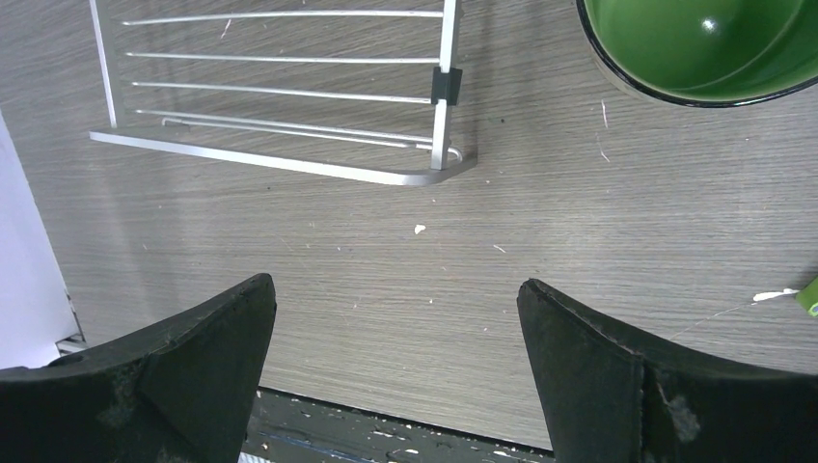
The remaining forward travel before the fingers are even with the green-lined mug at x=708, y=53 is 13.6 cm.
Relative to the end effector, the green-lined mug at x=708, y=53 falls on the right.
